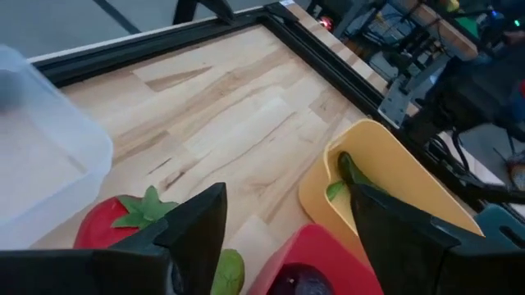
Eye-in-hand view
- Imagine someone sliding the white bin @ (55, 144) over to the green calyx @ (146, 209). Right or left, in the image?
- Right.
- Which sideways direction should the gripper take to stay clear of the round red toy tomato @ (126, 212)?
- Right.
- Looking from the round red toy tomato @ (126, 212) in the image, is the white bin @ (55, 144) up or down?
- Up.
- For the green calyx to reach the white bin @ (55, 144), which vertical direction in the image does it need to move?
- Up.
